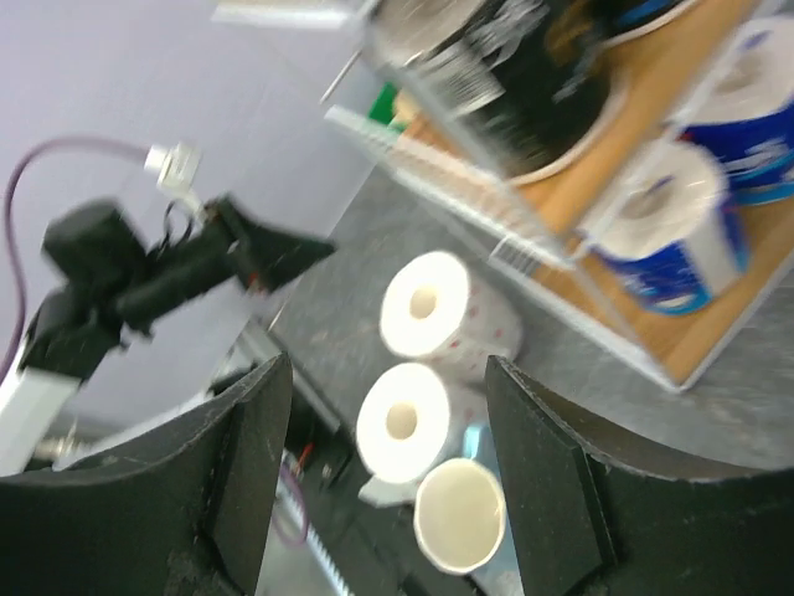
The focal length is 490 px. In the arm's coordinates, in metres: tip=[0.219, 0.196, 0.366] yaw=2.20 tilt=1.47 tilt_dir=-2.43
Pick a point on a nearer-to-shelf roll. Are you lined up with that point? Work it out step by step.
Nearer-to-shelf roll: pixel (674, 245)
Going straight down, the gripper lands at: (668, 515)
Gap right in the image ≈ 0.078 m
Gap up in the image ≈ 0.152 m
Image right, in the arm's axes = (cos(yaw), sin(yaw)) = (cos(2.20), sin(2.20)) = (-0.589, 0.808)
Image up, in the arm's axes = (-sin(yaw), cos(yaw)) = (-0.808, -0.589)
Move = gap right × image right + gap up × image up = 0.078 × (-0.589, 0.808) + 0.152 × (-0.808, -0.589) = (-0.169, -0.027) m
New position = tip + move = (0.219, 0.196) + (-0.169, -0.027) = (0.050, 0.169) m
Distance to move = √((-0.169)² + (-0.027)²) = 0.171 m
Lined up (within 0.02 m)? 0.171 ≥ 0.02, so no
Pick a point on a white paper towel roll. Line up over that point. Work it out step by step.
White paper towel roll: pixel (444, 319)
Going straight down, the gripper lands at: (668, 515)
Gap right in the image ≈ -0.122 m
Gap up in the image ≈ 0.173 m
Image right, in the arm's axes = (cos(yaw), sin(yaw)) = (cos(2.20), sin(2.20)) = (-0.589, 0.808)
Image up, in the arm's axes = (-sin(yaw), cos(yaw)) = (-0.808, -0.589)
Move = gap right × image right + gap up × image up = -0.122 × (-0.589, 0.808) + 0.173 × (-0.808, -0.589) = (-0.068, -0.200) m
New position = tip + move = (0.219, 0.196) + (-0.068, -0.200) = (0.151, -0.004) m
Distance to move = √((-0.068)² + (-0.200)²) = 0.211 m
Lined up already (within 0.02 m)? 0.211 ≥ 0.02, so no
